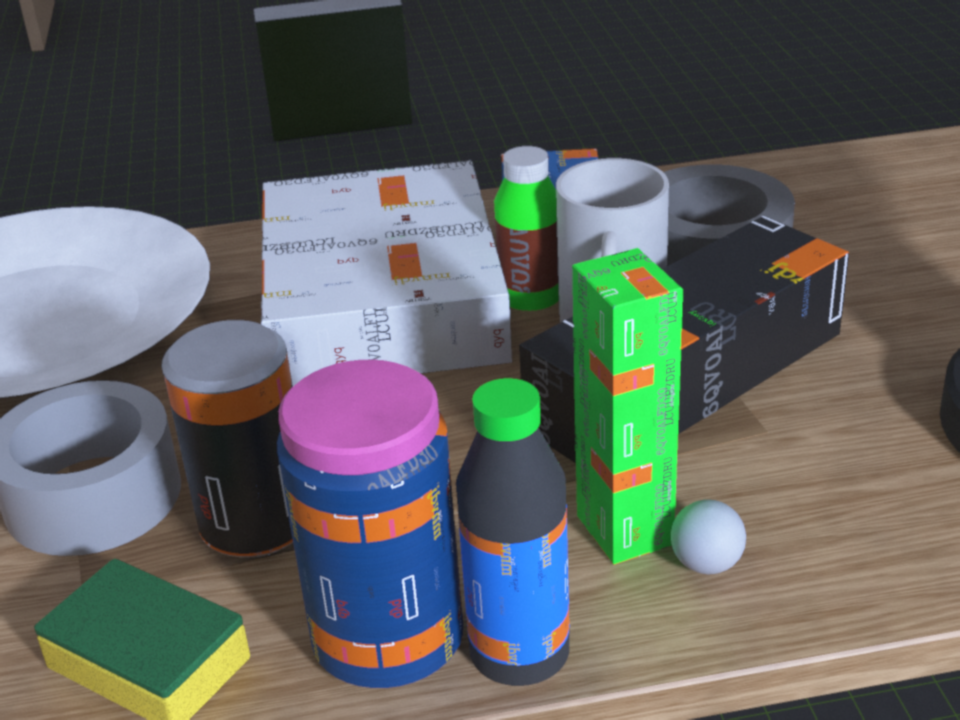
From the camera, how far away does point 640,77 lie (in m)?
3.497

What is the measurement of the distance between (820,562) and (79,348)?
0.522m

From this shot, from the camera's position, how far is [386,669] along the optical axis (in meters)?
0.674

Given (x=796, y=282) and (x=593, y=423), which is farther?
(x=796, y=282)

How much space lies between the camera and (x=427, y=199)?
3.285 ft

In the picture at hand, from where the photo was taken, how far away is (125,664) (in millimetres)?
670

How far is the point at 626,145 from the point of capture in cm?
317.9

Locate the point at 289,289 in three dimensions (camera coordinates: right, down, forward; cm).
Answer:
(-12.6, -4.7, 90.7)

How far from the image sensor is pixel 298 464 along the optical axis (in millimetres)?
621

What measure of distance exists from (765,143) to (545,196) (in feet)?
7.654

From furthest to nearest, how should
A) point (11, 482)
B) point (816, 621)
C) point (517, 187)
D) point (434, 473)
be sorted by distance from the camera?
point (517, 187) > point (11, 482) > point (816, 621) > point (434, 473)

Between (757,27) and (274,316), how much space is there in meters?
3.113

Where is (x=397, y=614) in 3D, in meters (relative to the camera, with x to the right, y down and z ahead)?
(-0.039, 0.121, 0.655)

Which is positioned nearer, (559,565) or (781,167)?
(559,565)

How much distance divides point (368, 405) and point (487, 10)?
3.480 meters

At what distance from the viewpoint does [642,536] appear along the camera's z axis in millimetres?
749

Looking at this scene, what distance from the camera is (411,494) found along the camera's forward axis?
621 mm

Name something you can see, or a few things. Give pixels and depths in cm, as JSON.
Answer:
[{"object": "bottle", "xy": [528, 230], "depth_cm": 93.4}]
